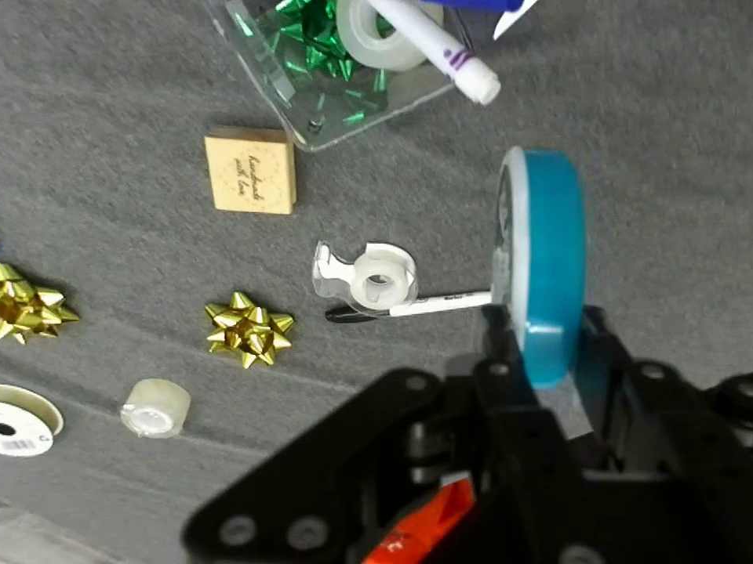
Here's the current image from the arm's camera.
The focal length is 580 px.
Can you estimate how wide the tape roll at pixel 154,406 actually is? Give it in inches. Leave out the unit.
2.1

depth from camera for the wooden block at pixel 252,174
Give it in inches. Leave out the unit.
14.5

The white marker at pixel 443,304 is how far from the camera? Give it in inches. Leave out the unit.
18.3

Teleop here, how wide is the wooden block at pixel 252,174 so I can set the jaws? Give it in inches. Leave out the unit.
2.1

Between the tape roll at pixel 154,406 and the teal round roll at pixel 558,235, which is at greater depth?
tape roll

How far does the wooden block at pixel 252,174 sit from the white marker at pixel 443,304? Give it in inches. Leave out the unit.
7.0

